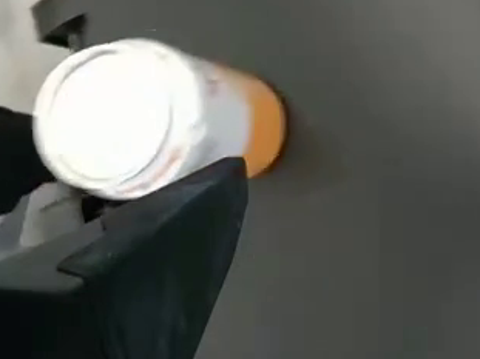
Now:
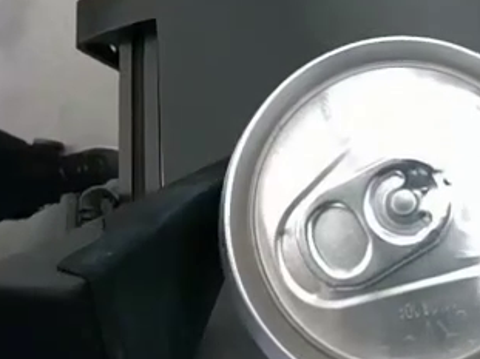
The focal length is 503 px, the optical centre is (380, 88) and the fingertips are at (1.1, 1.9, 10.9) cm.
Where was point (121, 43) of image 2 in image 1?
[69, 34]
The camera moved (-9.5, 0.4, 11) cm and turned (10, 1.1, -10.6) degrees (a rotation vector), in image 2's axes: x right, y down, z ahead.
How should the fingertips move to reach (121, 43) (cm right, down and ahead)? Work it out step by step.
In image 1: (69, 34)
Lens distortion: small
Corrected for the turn = (69, 34) rotated by (-10, -1.1, 10.6) degrees = (67, 64)
Parallax in x = 67 - 121 = -54 px
Pixels from centre = 67 - 380 = -313 px
Depth = (focal length · move right - pixels from centre · move ahead) / parallax = (503 · (-9.5) - (-313) · 11) / (-54) = (-4778.5 - (-3443)) / (-54) = -1335.5 / (-54) = 24.7 cm
Right of the camera = (x - centre x) · depth / focal length = (121 - 380) · 24.7 / 503 = -12.7 cm
Down from the camera = (y - centre y) · depth / focal length = (43 - 88) · 24.7 / 503 = -2.2 cm
Offset = (right, down, depth) - fingertips = (-12.7, -2.2, 24.7) - (1.1, 1.9, 10.9) = (-13.8, -4.1, 13.8) cm
Between the fingers? no
